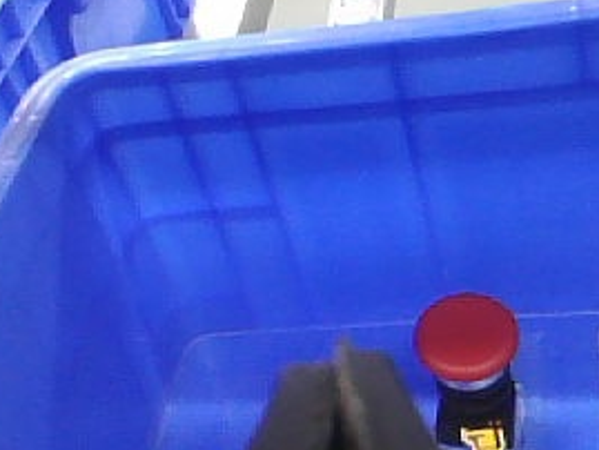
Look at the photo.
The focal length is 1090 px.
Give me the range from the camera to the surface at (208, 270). ~50.4 centimetres.
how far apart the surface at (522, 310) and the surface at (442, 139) ~10.5 centimetres.
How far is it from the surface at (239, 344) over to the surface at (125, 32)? ~23.1 centimetres.
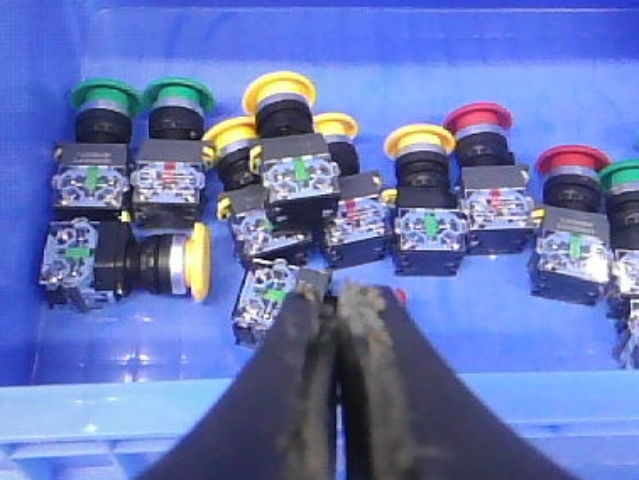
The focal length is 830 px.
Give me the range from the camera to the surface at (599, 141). ~46.9 centimetres.
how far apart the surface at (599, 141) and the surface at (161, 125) ~24.5 centimetres.
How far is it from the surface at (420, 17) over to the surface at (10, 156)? ~26.9 centimetres.
